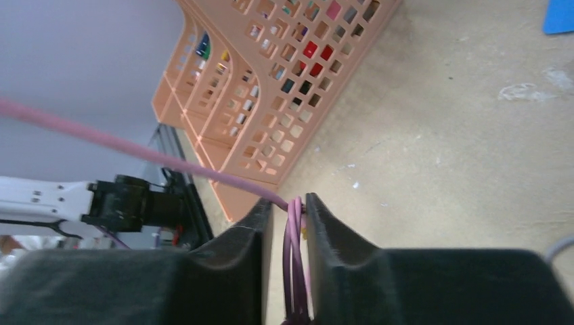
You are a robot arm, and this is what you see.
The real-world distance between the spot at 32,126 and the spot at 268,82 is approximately six hundred twenty-five millimetres.
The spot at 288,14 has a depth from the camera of two hundred sixty-three millimetres.
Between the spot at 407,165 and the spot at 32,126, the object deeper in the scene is the spot at 32,126.
